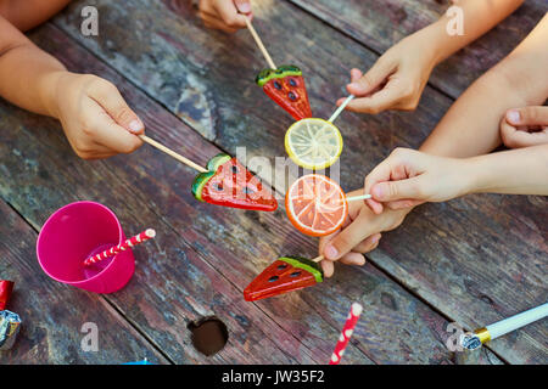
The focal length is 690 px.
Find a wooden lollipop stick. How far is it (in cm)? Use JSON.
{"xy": [172, 153], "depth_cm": 56.8}
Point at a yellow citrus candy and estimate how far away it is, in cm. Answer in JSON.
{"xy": [313, 144], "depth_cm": 61.7}
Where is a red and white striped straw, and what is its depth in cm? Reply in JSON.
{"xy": [122, 247], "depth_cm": 53.5}
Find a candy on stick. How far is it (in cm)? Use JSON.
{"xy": [224, 181], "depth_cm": 57.6}
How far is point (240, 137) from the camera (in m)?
0.667
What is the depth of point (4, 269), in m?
0.628
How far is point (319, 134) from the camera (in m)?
0.618
